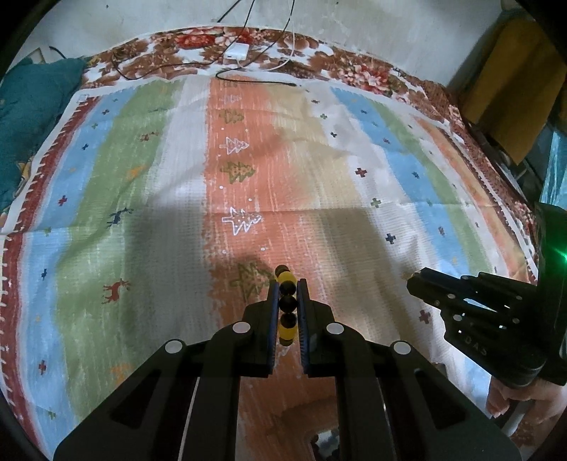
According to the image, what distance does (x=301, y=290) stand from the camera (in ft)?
0.360

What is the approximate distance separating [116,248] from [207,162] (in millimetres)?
159

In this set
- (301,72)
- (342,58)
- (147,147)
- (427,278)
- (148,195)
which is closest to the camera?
(427,278)

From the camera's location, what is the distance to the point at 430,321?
0.215 meters

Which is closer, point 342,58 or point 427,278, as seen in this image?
point 427,278

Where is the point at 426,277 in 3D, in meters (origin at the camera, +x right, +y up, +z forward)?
(0.124, -0.039, 0.163)

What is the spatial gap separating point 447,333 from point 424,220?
10.29 inches

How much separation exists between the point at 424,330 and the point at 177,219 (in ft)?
1.036

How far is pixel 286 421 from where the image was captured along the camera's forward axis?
0.142 metres

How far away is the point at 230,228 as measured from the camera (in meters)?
0.226

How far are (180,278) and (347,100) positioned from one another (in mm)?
552

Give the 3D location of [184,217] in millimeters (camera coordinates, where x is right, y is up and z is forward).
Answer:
(-111, 18, 216)

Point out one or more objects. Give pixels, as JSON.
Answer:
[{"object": "teal pillow", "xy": [32, 117]}]

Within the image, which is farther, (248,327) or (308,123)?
(308,123)

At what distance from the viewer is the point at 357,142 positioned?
14.68 inches

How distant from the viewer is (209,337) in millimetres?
167

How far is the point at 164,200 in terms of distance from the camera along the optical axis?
0.215 meters

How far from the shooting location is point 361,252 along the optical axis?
0.833ft
